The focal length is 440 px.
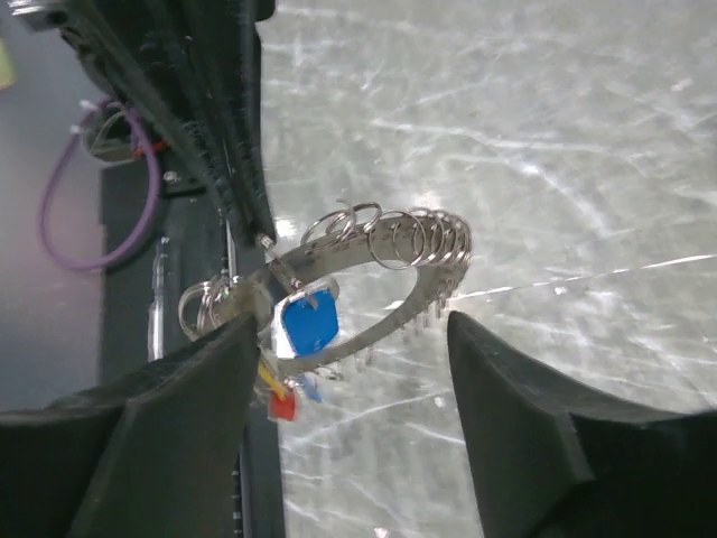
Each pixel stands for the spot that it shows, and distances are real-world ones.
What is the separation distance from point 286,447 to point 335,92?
0.35 m

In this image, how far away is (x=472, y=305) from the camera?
1.259 ft

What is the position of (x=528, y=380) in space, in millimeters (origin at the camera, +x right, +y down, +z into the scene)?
(32, 23, 87)

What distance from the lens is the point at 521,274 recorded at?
389 millimetres

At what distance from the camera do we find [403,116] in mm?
454

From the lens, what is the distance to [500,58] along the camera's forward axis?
1.539 feet

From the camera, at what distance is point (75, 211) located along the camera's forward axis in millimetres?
443

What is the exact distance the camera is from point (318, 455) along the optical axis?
353 mm

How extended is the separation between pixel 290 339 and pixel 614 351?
310 mm

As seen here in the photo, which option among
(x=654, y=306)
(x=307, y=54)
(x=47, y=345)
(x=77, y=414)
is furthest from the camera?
(x=307, y=54)

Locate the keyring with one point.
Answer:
(387, 238)

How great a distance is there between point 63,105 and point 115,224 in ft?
0.58

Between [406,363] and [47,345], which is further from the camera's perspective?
[47,345]

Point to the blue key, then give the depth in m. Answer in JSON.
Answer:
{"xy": [308, 323], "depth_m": 0.160}

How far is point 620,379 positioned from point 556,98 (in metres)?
0.28

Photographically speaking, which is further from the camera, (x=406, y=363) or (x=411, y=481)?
(x=406, y=363)

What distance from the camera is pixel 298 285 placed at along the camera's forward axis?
6.07 inches

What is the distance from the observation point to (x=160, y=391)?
8.2 cm

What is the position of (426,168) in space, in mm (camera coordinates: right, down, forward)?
(58, -96, 432)
